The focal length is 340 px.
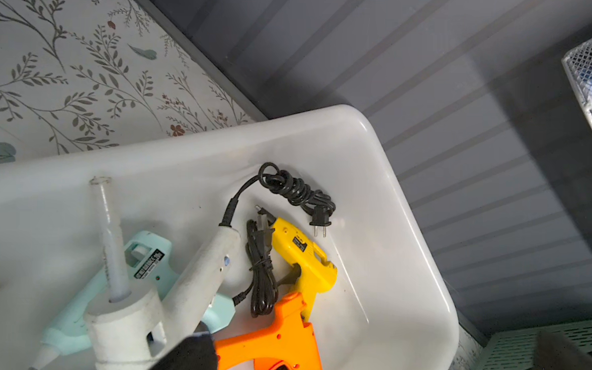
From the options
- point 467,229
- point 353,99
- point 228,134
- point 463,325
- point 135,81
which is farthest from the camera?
point 463,325

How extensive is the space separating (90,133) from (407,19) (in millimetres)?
336

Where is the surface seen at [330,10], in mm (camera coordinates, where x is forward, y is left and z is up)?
(386, -42, 192)

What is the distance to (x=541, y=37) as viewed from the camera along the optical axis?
0.303m

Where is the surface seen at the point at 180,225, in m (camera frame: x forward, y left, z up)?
(0.380, 0.111, -0.036)

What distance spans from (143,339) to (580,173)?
495 millimetres

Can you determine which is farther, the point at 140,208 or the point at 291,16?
the point at 291,16

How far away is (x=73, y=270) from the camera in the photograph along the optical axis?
322 millimetres

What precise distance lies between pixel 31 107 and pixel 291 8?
262 mm

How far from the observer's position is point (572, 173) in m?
0.382

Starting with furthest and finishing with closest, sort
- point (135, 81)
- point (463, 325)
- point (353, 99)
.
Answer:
point (463, 325) > point (353, 99) > point (135, 81)

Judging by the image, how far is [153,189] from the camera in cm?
30.3

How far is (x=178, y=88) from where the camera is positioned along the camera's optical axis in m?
0.433

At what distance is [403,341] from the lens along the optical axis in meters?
0.436

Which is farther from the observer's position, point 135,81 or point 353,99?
point 353,99

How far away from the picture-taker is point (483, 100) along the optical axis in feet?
1.227

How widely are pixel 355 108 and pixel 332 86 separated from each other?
0.181ft

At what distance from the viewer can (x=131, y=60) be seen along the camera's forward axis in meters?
0.409

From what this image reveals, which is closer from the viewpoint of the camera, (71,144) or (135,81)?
(71,144)

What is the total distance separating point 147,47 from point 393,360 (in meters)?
0.450

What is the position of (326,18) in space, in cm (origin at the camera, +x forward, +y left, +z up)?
(39.4, -3.8, 18.6)

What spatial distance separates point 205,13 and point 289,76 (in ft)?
0.416

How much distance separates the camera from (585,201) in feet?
1.312
